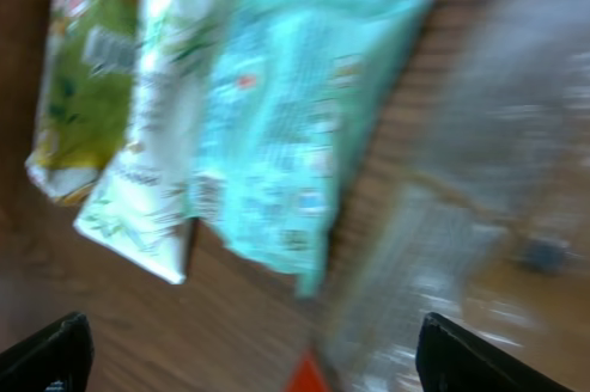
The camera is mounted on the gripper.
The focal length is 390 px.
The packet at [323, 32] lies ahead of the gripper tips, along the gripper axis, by 82 millimeters.
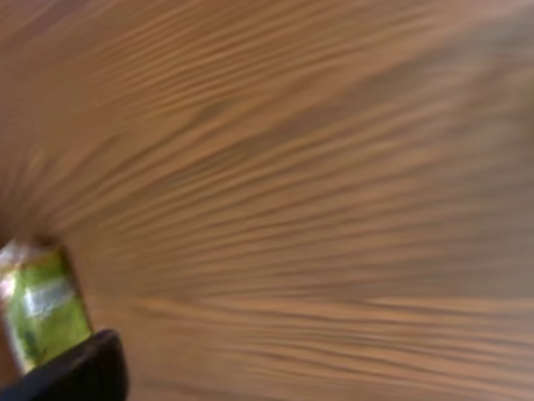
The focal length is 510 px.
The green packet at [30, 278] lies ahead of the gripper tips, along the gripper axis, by 248 millimeters.
